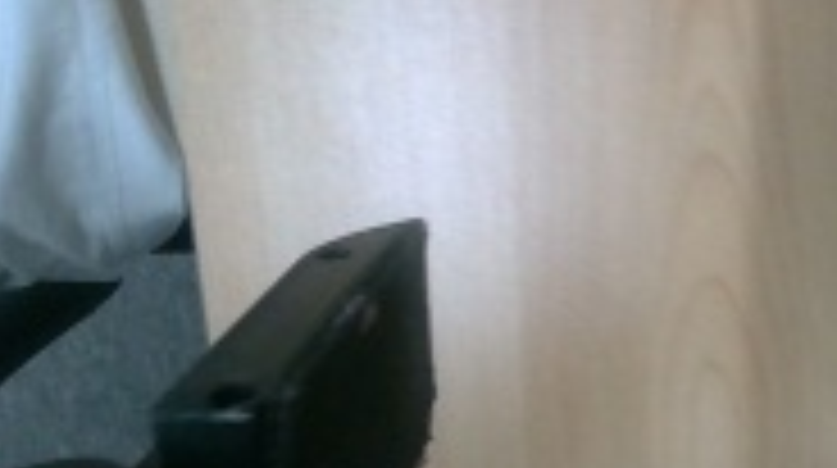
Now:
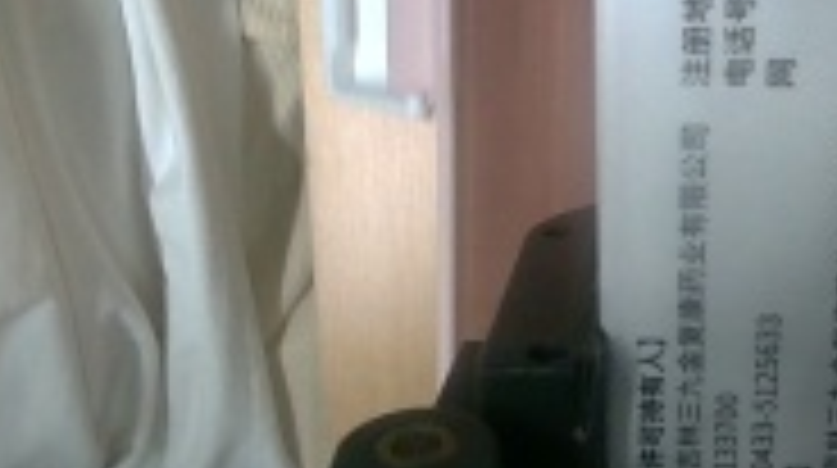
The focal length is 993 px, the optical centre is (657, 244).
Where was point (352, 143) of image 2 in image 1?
out of view
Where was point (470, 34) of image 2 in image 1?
out of view
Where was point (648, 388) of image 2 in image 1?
moved
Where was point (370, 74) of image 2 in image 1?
out of view
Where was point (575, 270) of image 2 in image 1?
on the gripper
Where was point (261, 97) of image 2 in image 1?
out of view
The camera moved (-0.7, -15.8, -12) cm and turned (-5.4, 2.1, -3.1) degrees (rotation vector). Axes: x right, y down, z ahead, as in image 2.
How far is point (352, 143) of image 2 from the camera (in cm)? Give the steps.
Same point in image 1: out of view, so can't triangulate
Depth ~ 30.3 cm
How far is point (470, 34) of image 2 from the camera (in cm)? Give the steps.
Same point in image 1: out of view, so can't triangulate
Depth ~ 17.3 cm
